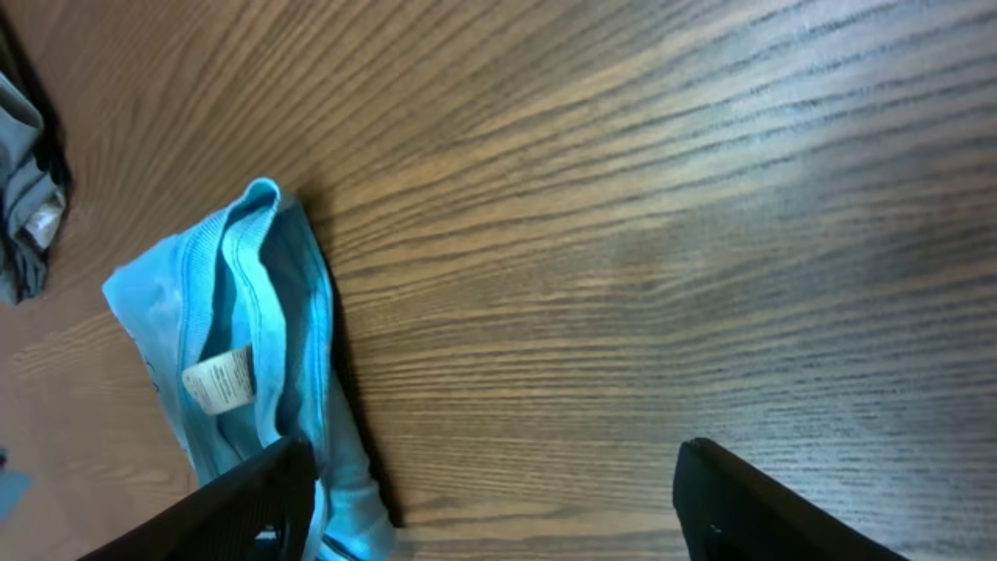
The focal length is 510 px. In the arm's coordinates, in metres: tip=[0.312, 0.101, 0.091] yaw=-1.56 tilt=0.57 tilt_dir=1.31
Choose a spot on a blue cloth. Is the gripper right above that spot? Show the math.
Blue cloth: at (223, 290)
Where the gripper would land: (648, 308)
Gap right in the image ≈ -0.200 m
Gap up in the image ≈ -0.017 m (as if seen from straight overhead; perspective puts the point's pixel above the landing spot)
Image right, in the arm's axes = (cos(yaw), sin(yaw)) = (cos(-1.56), sin(-1.56)) = (0.011, -1.000)
Image up, in the arm's axes = (-sin(yaw), cos(yaw)) = (1.000, 0.011)
Move = gap right × image right + gap up × image up = -0.200 × (0.011, -1.000) + (-0.017) × (1.000, 0.011) = (-0.019, 0.200) m
Target = tip + move = (0.312, 0.101) + (-0.019, 0.200) = (0.293, 0.301) m
Length of the move = √((-0.019)² + 0.200²) = 0.201 m
Lined up (within 0.02 m)? 0.201 ≥ 0.02, so no
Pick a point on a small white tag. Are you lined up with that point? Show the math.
Small white tag: at (220, 376)
Where the gripper would land: (648, 308)
Gap right in the image ≈ -0.194 m
Gap up in the image ≈ -0.058 m
Image right, in the arm's axes = (cos(yaw), sin(yaw)) = (cos(-1.56), sin(-1.56)) = (0.011, -1.000)
Image up, in the arm's axes = (-sin(yaw), cos(yaw)) = (1.000, 0.011)
Move = gap right × image right + gap up × image up = -0.194 × (0.011, -1.000) + (-0.058) × (1.000, 0.011) = (-0.060, 0.193) m
Target = tip + move = (0.312, 0.101) + (-0.060, 0.193) = (0.252, 0.294) m
Length of the move = √((-0.060)² + 0.193²) = 0.202 m
Lined up (within 0.02 m)? 0.202 ≥ 0.02, so no
